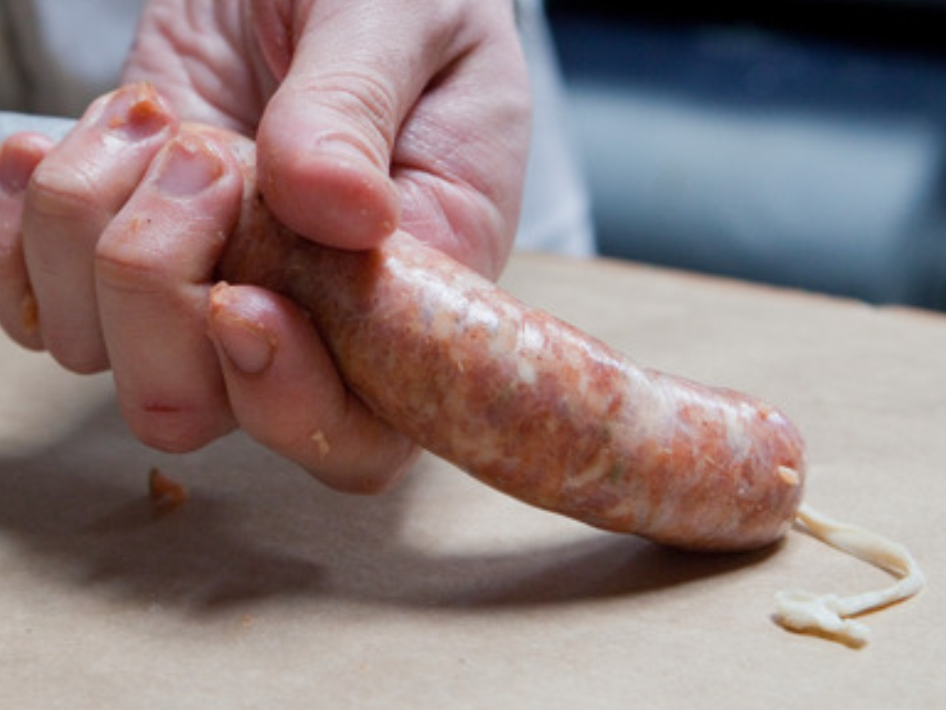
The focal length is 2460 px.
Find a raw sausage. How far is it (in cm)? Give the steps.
Location: (535, 395)
Edges: (230, 247), (792, 518)
Apparent span = sqrt((792 - 230)^2 + (518 - 247)^2) = 624 px
Real span ≈ 12.0 cm
Distance = focal length * real span / apparent span = 2460 * 12.0 / 624 = 47.3 cm
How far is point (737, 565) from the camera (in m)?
0.49
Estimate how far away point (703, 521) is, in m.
0.48
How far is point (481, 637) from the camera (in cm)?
47.3
